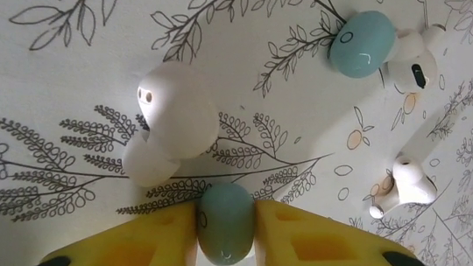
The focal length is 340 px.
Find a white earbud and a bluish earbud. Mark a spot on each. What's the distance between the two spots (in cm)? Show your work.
White earbud: pixel (171, 128), depth ≈ 7.0 cm
Bluish earbud: pixel (225, 231), depth ≈ 8.4 cm
Difference in the image plane ≈ 2.9 cm
Depth difference = 8.4 - 7.0 = 1.4 cm
Distance = √(difference in the image plane² + depth difference²) = √(2.9² + 1.4²) = 3.2 cm
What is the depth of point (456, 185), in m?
0.202
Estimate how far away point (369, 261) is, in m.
0.061
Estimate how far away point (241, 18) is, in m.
0.087
